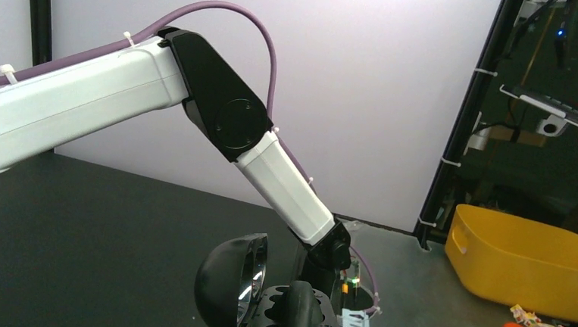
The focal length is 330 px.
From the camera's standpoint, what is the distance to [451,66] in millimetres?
697

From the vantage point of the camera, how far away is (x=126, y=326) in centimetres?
41.9

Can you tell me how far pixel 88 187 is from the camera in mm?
722

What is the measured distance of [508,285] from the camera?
1.963 ft

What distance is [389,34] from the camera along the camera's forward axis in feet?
2.275

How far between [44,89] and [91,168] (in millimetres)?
648

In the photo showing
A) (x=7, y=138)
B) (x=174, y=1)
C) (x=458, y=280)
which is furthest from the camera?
(x=174, y=1)

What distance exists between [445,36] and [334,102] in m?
0.264

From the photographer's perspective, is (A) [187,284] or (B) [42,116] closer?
(B) [42,116]

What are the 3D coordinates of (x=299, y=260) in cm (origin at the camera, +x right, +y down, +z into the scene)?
(2.0, 18.4, 62.8)

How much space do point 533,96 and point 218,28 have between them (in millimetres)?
650

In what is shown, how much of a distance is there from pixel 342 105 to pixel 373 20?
0.189 m

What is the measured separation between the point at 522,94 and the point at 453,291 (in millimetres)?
400

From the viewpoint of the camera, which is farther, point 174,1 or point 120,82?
point 174,1

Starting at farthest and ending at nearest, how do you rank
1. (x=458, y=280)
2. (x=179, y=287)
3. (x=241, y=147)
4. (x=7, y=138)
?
1. (x=458, y=280)
2. (x=179, y=287)
3. (x=241, y=147)
4. (x=7, y=138)

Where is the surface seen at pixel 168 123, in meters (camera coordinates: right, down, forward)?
(-0.296, -0.098, 0.809)

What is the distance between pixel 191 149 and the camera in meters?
0.821

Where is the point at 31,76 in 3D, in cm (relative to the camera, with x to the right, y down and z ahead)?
(-19.5, -6.6, 24.7)

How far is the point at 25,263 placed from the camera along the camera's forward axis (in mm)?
482

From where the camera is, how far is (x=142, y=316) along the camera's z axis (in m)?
0.439

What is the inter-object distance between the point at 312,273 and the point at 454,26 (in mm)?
571

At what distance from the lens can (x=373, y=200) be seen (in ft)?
2.663

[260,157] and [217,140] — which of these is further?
[260,157]
